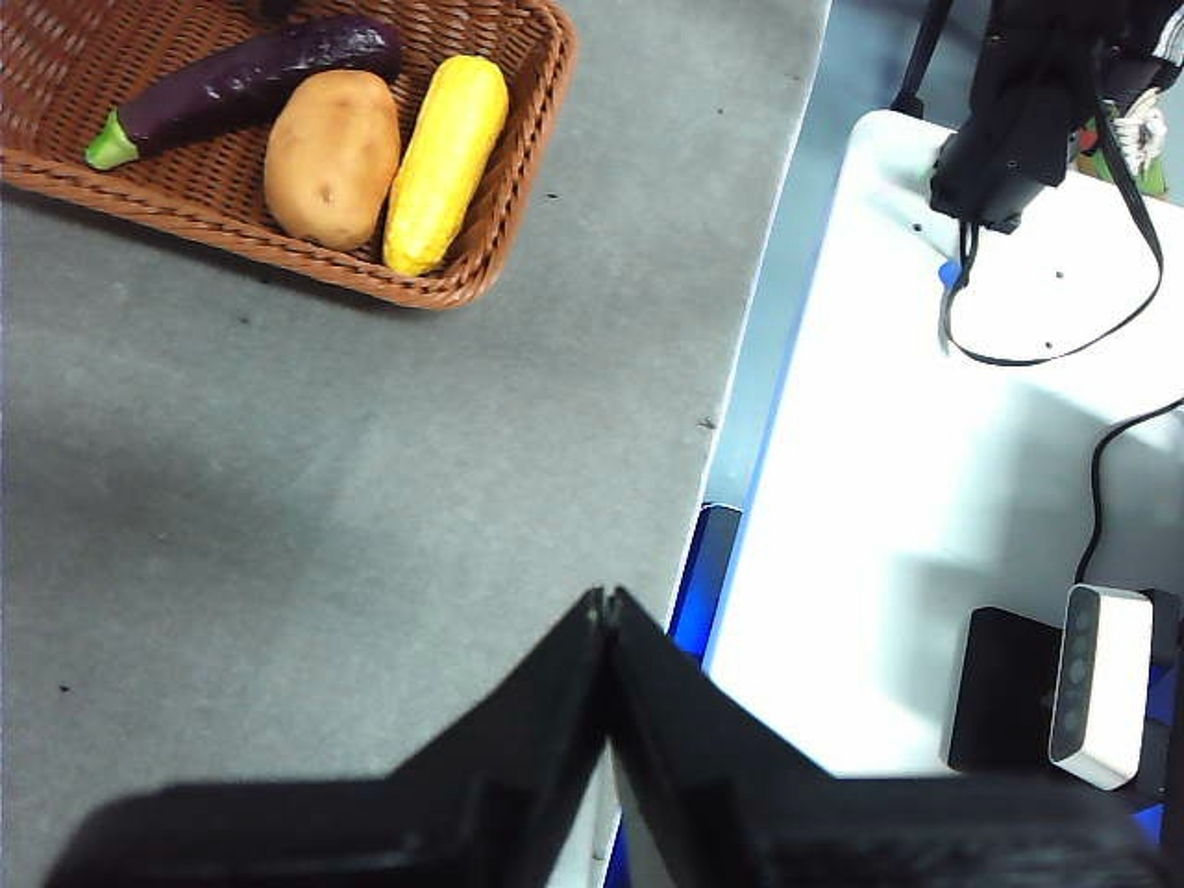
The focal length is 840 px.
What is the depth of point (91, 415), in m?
0.415
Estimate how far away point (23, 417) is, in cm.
41.1
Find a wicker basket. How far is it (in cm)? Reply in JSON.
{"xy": [80, 56], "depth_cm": 45.7}
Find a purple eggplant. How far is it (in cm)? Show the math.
Location: (241, 84)
Endpoints: (102, 130), (397, 33)
Size in pixels = √((397 − 102)² + (130 − 33)²) = 311 px
Physical size ≈ 15.8 cm
Depth = focal length × physical size / size in pixels = 840 × 15.8 / 311 = 42.7 cm
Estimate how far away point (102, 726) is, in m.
0.374
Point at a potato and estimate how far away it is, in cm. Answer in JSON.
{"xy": [330, 165], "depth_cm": 40.3}
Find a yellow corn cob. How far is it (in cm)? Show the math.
Location: (467, 102)
Endpoints: (408, 153), (479, 179)
Size in pixels = √((479 − 408)² + (179 − 153)²) = 76 px
Physical size ≈ 3.7 cm
Depth = focal length × physical size / size in pixels = 840 × 3.7 / 76 = 40.9 cm
